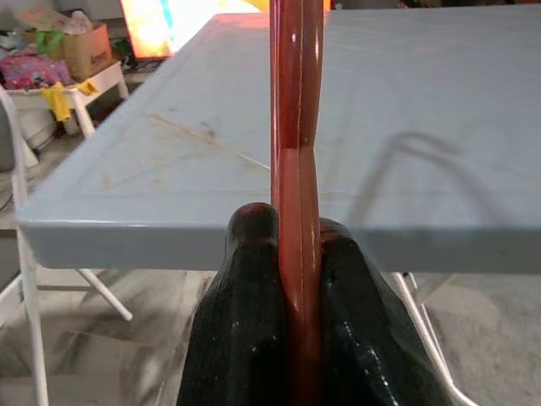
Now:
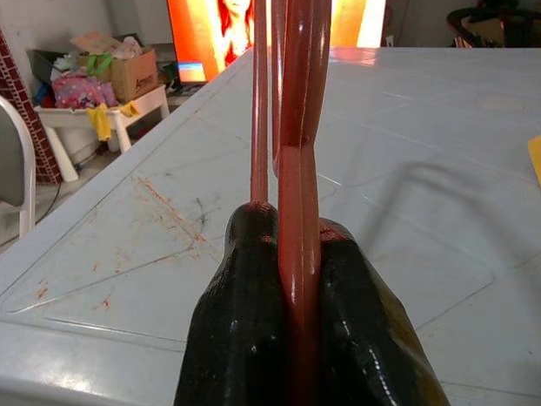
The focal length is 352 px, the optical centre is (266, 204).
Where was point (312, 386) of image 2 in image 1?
on the gripper
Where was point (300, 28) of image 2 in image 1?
moved
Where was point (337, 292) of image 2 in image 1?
on the gripper
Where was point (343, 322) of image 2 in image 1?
on the gripper
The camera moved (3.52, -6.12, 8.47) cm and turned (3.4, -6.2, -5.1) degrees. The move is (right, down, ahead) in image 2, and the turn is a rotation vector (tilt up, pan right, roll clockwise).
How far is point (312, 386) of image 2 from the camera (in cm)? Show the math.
In image 1: it moves with the camera, so can't triangulate
Depth ≈ 6.2 cm
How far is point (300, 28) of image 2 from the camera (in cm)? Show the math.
In image 1: it moved, so can't triangulate
Depth ≈ 7.2 cm
